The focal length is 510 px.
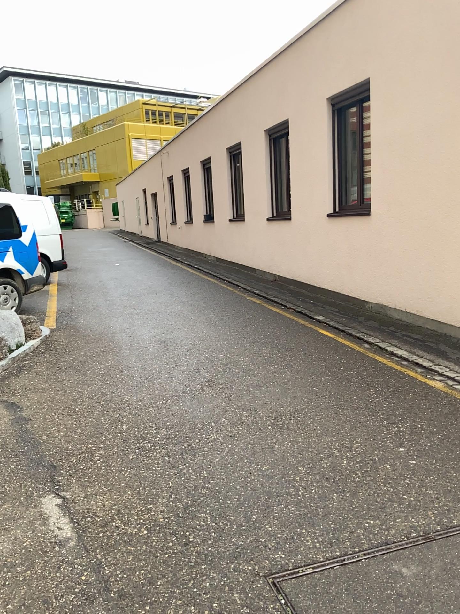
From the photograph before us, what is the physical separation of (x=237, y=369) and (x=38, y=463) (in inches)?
83.1

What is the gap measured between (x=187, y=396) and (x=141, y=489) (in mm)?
1403

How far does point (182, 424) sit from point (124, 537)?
1267 mm

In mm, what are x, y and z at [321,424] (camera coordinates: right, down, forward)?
(656, 885, 3631)

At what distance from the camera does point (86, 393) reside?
4.29m

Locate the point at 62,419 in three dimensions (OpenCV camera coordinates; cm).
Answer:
(-123, 88, 377)

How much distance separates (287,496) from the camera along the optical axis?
2.75 meters

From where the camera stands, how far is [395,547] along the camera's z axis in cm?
233

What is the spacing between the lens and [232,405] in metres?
4.00

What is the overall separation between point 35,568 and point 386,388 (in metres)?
3.06

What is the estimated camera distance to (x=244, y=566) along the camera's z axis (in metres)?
2.23

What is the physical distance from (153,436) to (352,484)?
1368 mm

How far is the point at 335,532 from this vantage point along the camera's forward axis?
7.99ft

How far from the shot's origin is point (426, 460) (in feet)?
10.2

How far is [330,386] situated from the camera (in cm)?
438

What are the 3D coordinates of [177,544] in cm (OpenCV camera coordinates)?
(-24, 114, 238)

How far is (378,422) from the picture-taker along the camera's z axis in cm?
365
